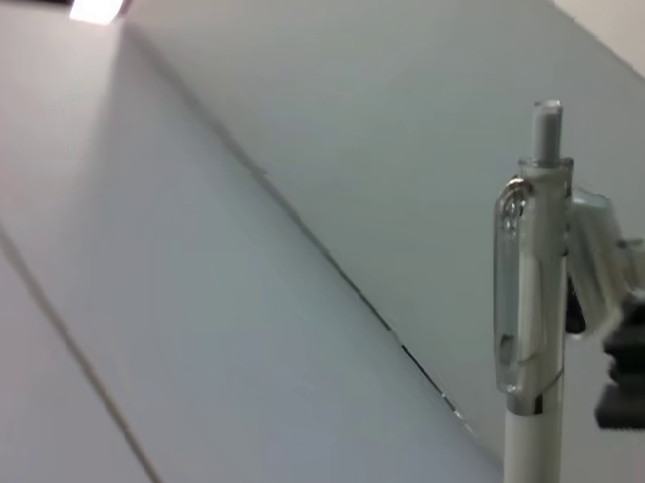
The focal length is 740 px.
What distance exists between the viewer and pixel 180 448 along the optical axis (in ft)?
1.960

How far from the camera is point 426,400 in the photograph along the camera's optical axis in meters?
0.865

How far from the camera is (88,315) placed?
0.631 meters

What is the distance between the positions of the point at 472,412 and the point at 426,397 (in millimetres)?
56

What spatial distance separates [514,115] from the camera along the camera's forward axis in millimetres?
815

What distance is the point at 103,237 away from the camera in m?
0.710

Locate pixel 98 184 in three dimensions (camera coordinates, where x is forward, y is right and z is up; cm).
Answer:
(76.1, -22.7, 5.8)

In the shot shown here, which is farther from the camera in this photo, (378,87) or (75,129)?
(378,87)

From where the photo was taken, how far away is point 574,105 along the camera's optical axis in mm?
778

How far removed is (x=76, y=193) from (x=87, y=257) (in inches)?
3.43

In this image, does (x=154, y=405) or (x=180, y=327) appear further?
(x=180, y=327)

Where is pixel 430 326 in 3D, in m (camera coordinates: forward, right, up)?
(0.899, 0.131, -0.103)

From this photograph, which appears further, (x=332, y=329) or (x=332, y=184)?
(x=332, y=184)

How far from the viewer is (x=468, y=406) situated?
87.4 centimetres

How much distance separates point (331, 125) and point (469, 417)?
40.1 cm

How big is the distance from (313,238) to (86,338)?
1.309ft

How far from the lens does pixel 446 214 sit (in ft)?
2.870
